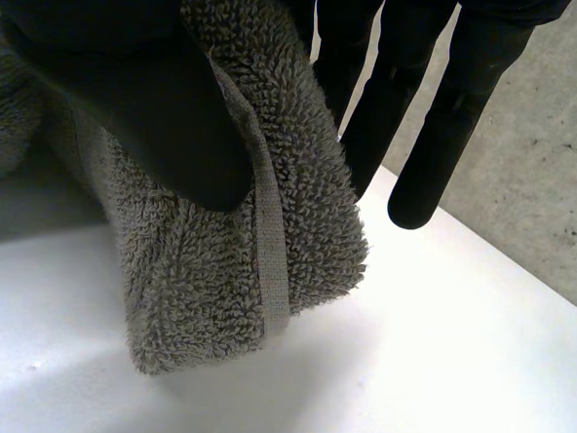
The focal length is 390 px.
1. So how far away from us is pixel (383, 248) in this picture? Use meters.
Approximately 0.363 m
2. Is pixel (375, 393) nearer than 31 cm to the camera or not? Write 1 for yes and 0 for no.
1
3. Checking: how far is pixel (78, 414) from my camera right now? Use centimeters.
Approximately 14.3 cm
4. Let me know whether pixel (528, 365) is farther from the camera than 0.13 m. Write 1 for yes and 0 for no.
1
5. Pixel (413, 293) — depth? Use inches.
Approximately 12.5 in
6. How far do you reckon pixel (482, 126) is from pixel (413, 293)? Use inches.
Approximately 14.6 in
